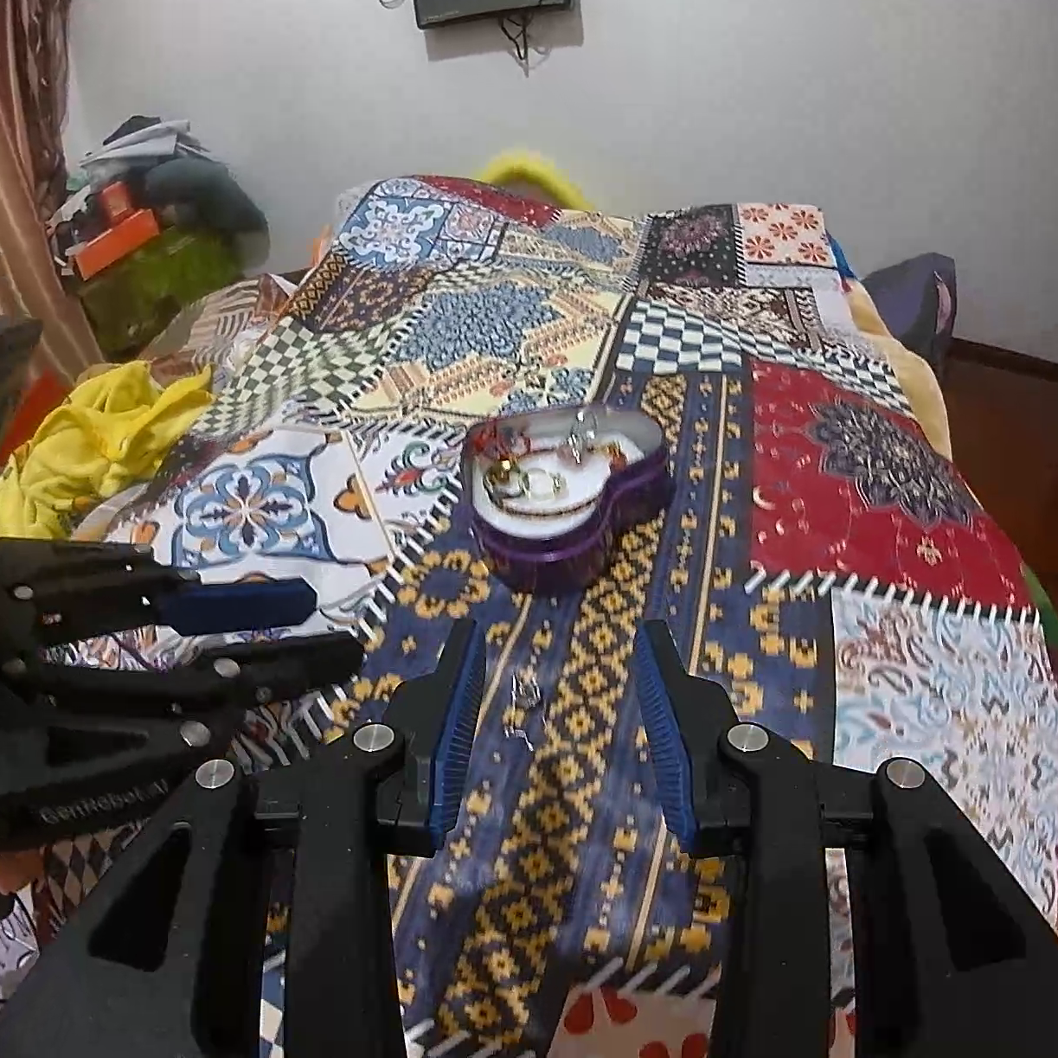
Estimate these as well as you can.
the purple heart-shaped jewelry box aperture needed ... 0.094 m
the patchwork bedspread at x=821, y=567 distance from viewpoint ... 0.205 m
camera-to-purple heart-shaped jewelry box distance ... 0.209 m
